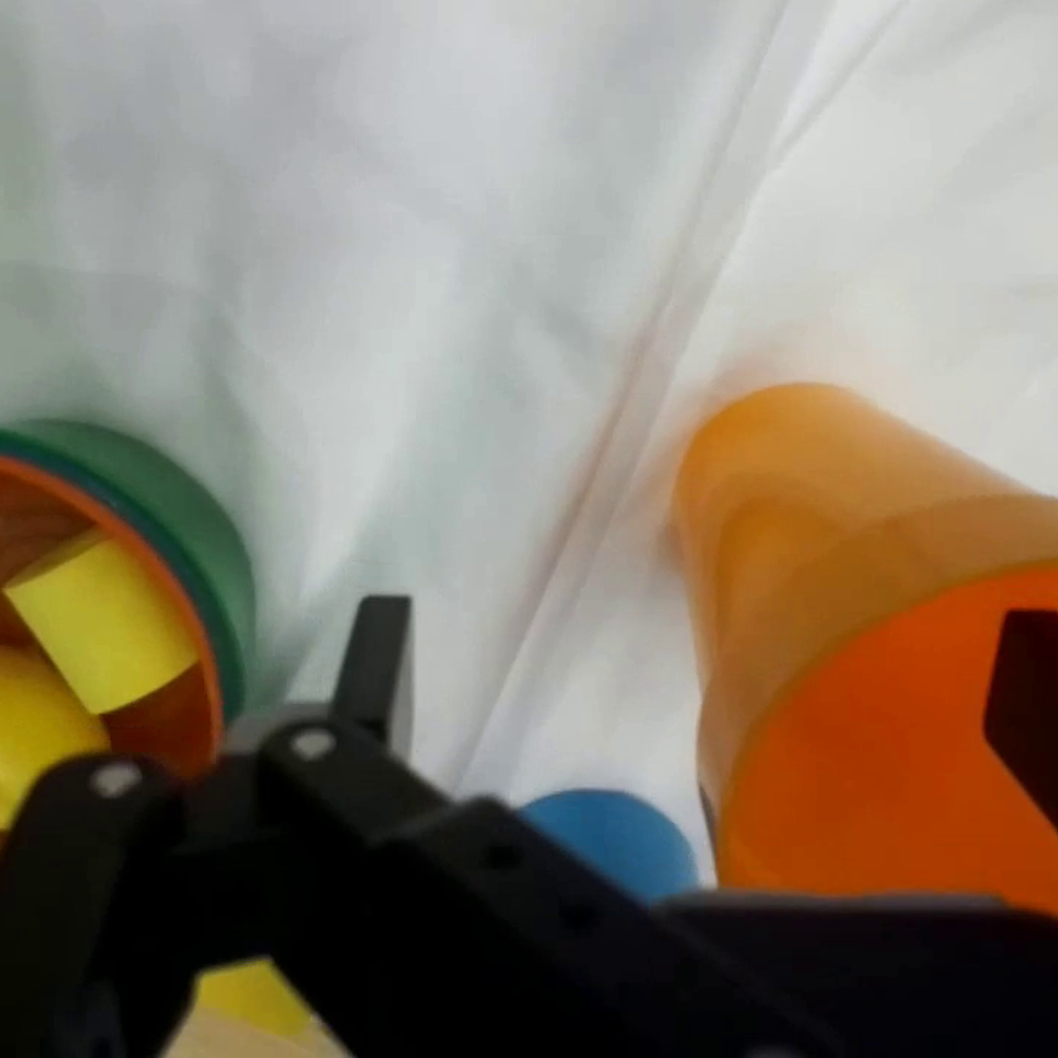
To get the yellow chunk out of the picture by the longest sideways route, do I slide it right or left?
=> right
Nudging the green bowl at 196,537 so it sits nearer the image's vertical centre line means moving it which way, right or left?
=> right
To bring the yellow chunk to the middle of the view, should the image content be dragged right or left?
=> right
